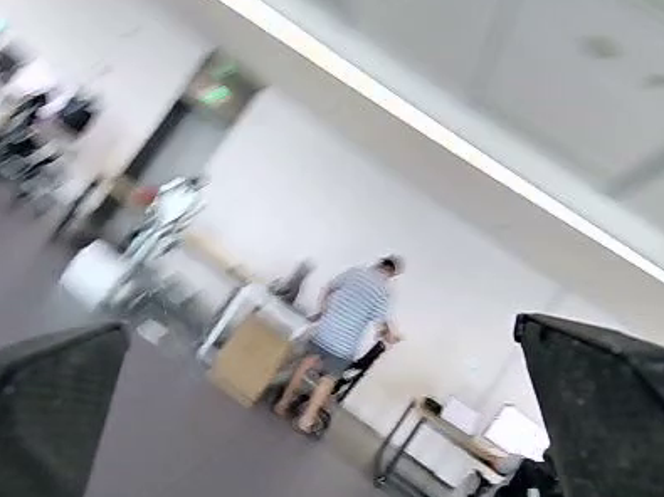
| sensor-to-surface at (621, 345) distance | 7.3 centimetres |
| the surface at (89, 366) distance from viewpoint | 8.5 centimetres |
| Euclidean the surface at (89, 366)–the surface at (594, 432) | 8.0 centimetres |
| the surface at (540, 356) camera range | 9.2 centimetres |
